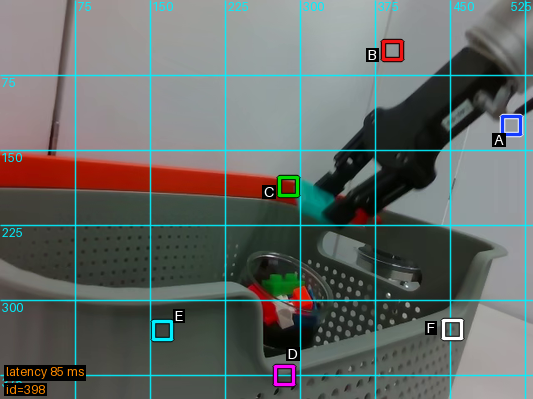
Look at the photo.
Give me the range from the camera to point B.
66.7 cm
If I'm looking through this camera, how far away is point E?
16.5 cm
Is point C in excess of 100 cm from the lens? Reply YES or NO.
NO
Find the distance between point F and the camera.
33.7 cm
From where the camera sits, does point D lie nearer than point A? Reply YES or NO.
YES
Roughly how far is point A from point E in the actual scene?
88.8 cm
